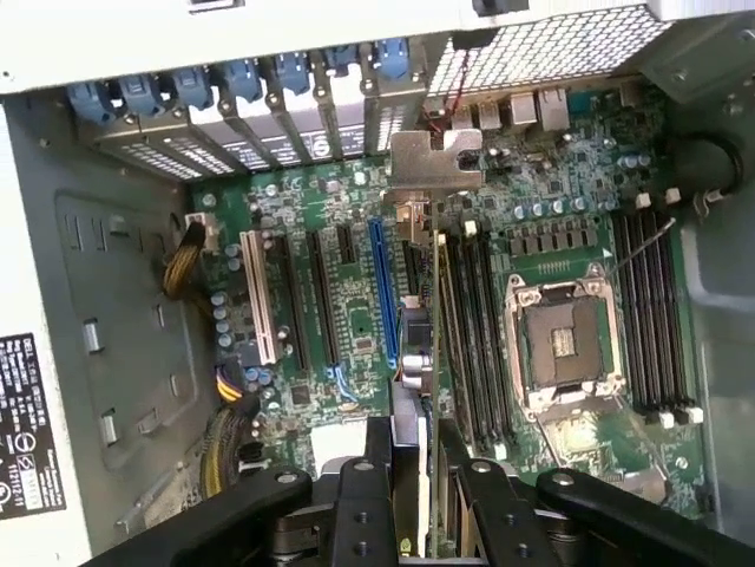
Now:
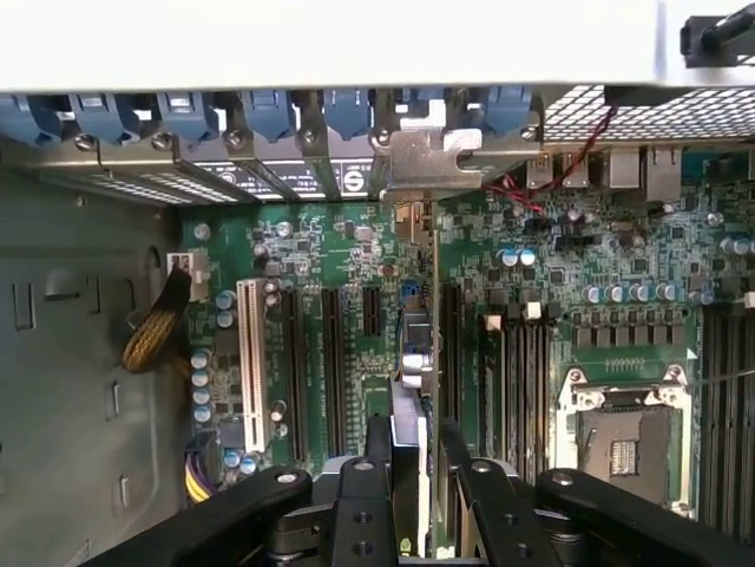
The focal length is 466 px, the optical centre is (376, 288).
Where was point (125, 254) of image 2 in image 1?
[155, 214]
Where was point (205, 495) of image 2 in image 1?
[237, 393]
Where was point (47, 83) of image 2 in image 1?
[119, 71]
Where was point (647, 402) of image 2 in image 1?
[575, 294]
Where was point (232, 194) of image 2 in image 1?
[230, 163]
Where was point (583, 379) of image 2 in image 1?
[521, 282]
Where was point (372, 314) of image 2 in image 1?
[346, 247]
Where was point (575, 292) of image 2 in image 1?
[505, 213]
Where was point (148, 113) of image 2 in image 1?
[168, 95]
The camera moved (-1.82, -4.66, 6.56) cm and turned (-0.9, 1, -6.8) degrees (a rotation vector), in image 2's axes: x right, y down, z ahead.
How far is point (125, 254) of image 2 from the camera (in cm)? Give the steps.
Match in image 1: (155, 214)
Lens distortion: small
Without the rotation = (155, 214) rotated by (0.9, -1, 6.8) degrees = (155, 179)
Parallax in y = 179 - 254 = -75 px
Pixels from centre = 179 - 288 = -109 px
Depth = (focal length * move down - pixels from centre * move ahead) / parallax = (466 * (-4.66) - (-109) * 6.56) / (-75) = (-2171.56 - (-715.04)) / (-75) = -1456.52 / (-75) = 19.4 cm
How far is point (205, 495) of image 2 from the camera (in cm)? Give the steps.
Match in image 1: (237, 393)
Lens distortion: small
Without the rotation = (237, 393) rotated by (0.9, -1, 6.8) degrees = (217, 368)
Parallax in y = 368 - 495 = -127 px
Pixels from centre = 368 - 288 = 80 px
Depth = (focal length * move down - pixels from centre * move ahead) / parallax = (466 * (-4.66) - 80 * 6.56) / (-127) = (-2171.56 - 524.8) / (-127) = -2696.36 / (-127) = 21.2 cm
